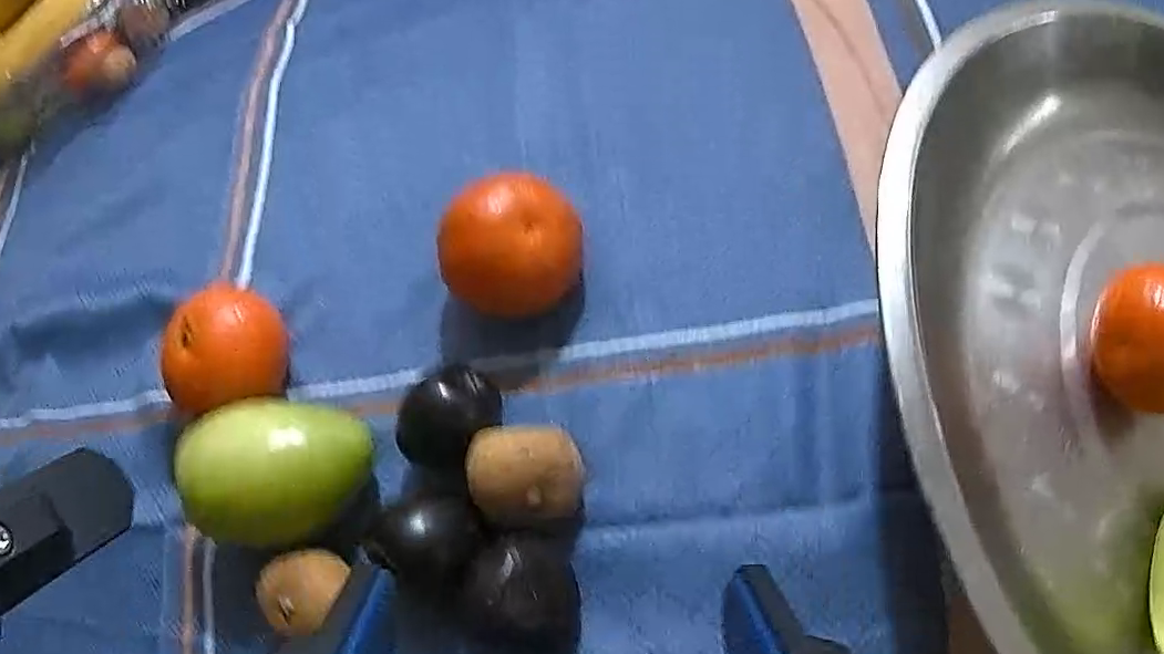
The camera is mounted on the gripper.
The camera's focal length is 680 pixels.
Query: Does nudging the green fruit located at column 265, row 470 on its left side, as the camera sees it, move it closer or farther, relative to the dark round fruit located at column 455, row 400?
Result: Closer.
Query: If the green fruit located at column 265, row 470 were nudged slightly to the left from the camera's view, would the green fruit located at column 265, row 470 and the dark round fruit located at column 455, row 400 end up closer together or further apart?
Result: Further apart.
